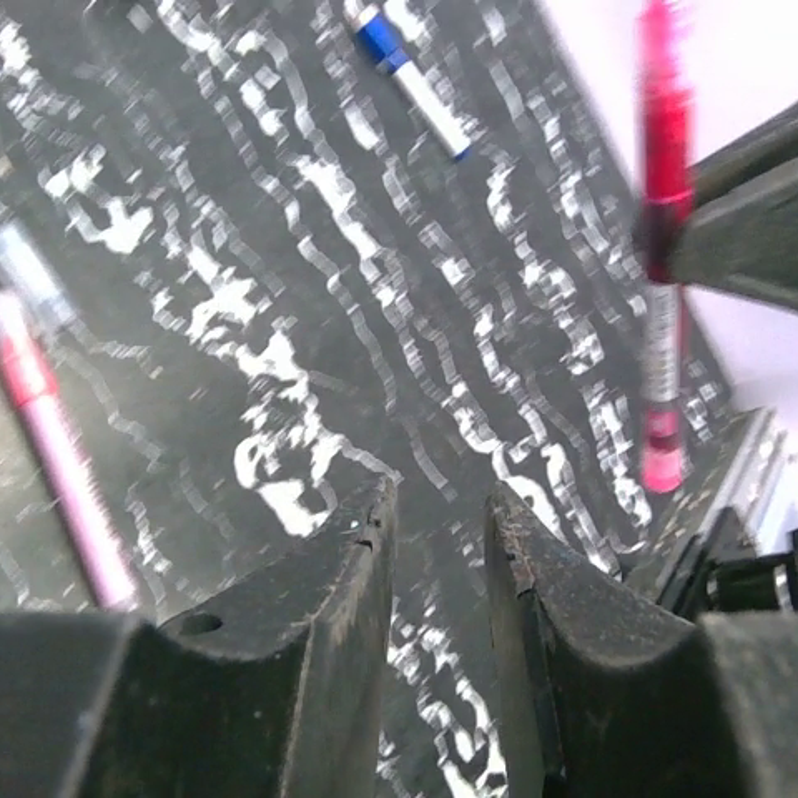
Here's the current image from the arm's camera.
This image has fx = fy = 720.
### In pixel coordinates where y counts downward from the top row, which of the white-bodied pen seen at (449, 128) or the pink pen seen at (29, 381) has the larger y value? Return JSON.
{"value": "the pink pen"}

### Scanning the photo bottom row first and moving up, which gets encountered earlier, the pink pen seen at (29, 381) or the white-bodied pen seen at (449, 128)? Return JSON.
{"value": "the pink pen"}

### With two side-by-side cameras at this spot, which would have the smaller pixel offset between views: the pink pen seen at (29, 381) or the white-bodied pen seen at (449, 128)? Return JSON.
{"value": "the white-bodied pen"}

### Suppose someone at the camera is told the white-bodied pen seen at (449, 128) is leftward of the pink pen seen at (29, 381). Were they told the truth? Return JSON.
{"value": "no"}

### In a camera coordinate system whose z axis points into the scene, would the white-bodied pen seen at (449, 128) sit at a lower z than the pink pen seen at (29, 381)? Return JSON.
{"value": "no"}

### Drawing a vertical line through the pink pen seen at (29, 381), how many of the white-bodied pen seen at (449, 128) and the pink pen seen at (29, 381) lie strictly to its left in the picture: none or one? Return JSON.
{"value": "none"}

